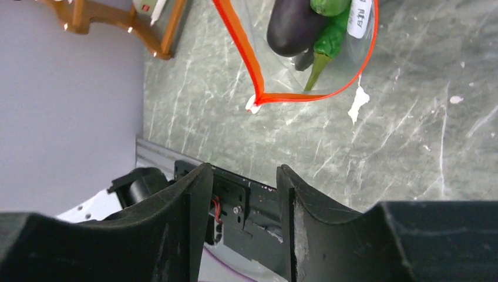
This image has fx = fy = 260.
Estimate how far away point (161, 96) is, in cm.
54.7
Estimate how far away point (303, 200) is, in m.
0.089
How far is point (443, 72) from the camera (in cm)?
21.8
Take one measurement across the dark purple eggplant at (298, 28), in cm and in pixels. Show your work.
Real size ≈ 5.0 cm
Endpoints: (268, 28), (323, 28)
Size in pixels = 323 − 268 = 55 px
